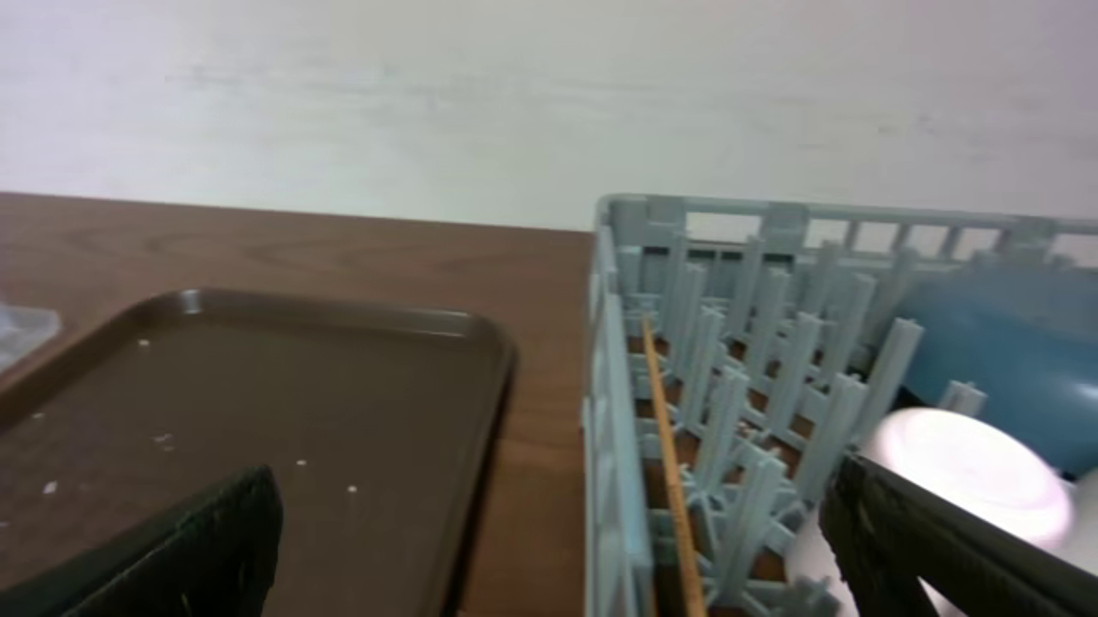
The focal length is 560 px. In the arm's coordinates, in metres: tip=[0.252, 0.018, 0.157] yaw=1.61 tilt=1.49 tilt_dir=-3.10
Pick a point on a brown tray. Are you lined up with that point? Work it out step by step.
Brown tray: at (227, 379)
Spot straight below the gripper: below the picture
Gap right in the picture ≈ -0.215 m
Gap up in the picture ≈ 0.237 m
Picture right, in the arm's axes = (cos(yaw), sin(yaw)) = (cos(1.61), sin(1.61)) = (-0.039, 0.999)
Picture up, in the arm's axes = (-sin(yaw), cos(yaw)) = (-0.999, -0.039)
Move = gap right × picture right + gap up × picture up = -0.215 × (-0.039, 0.999) + 0.237 × (-0.999, -0.039) = (-0.228, -0.224) m
Goal = tip + move = (0.252, 0.018) + (-0.228, -0.224) = (0.024, -0.206) m
Distance to move = √((-0.228)² + (-0.224)²) = 0.320 m
Lined up (within 0.02 m)? 0.320 ≥ 0.02, so no
